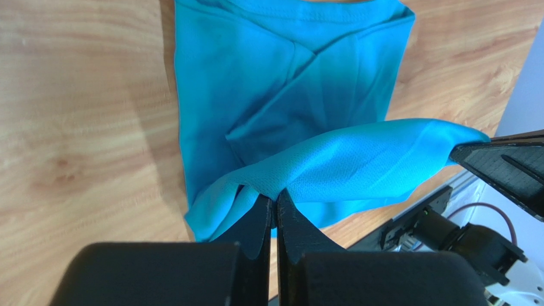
Is distance camera to the point at <131, 172> smaller than 9 cm?
A. No B. Yes
Answer: A
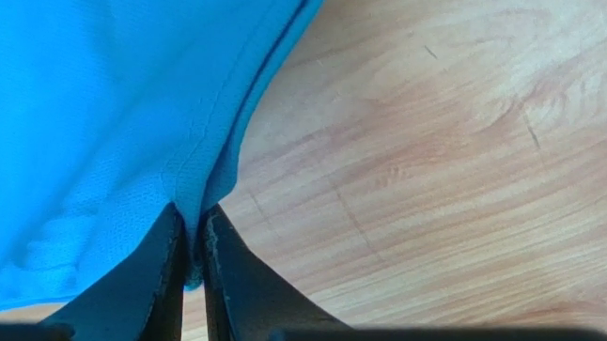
Is distance camera to the point at <193, 322> smaller than 20 cm?
A. Yes B. No
Answer: A
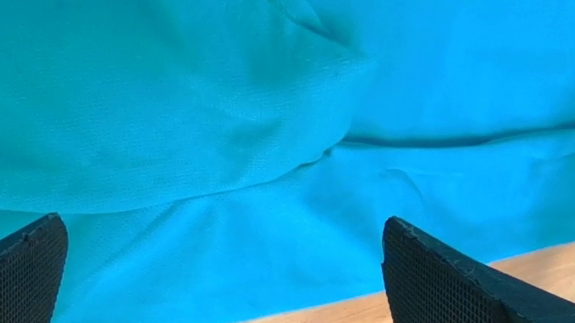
Is distance camera to the point at <92, 32> smaller than 40 cm?
A. Yes B. No
Answer: A
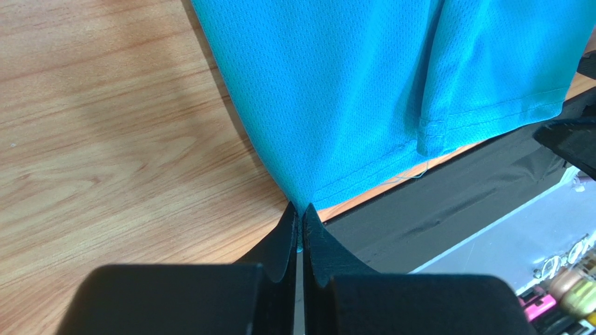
Is distance camera to the point at <10, 186> smaller than 5 cm?
A. No B. Yes
Answer: A
